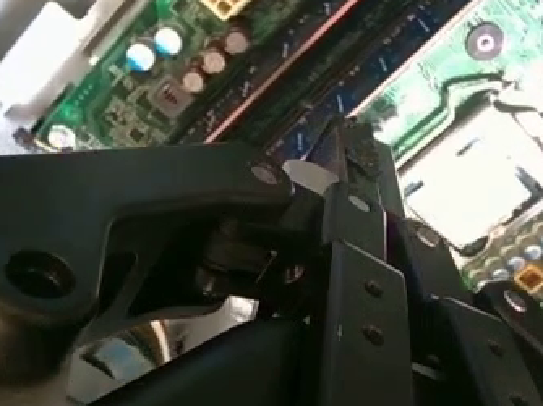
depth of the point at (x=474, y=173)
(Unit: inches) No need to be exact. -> About 8 inches
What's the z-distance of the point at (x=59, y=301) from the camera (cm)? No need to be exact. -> About 7 centimetres
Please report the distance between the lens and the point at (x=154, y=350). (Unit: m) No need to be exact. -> About 0.25 metres
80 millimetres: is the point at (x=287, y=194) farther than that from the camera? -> Yes
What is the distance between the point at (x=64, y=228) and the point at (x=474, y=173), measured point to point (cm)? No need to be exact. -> About 16 centimetres
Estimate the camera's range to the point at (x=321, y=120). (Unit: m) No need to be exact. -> About 0.18 metres
